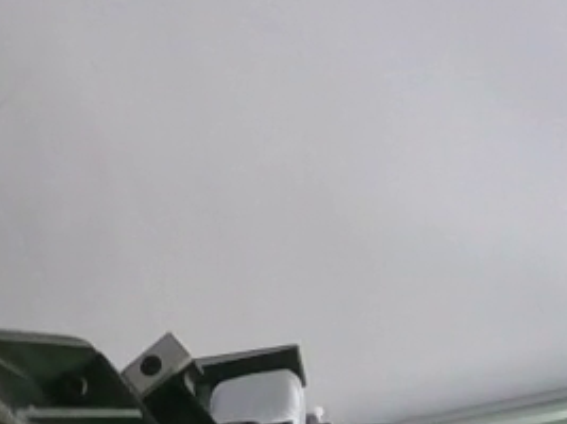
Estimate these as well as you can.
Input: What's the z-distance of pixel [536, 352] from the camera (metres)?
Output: Pixel [536, 352] sits about 0.905 metres away.
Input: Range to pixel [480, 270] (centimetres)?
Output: It's 86.2 centimetres away.
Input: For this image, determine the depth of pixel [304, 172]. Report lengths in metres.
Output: Its depth is about 0.798 metres.
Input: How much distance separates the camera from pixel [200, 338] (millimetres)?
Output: Approximately 845 millimetres.
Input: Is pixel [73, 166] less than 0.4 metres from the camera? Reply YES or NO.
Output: NO
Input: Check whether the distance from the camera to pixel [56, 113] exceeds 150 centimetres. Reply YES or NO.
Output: NO
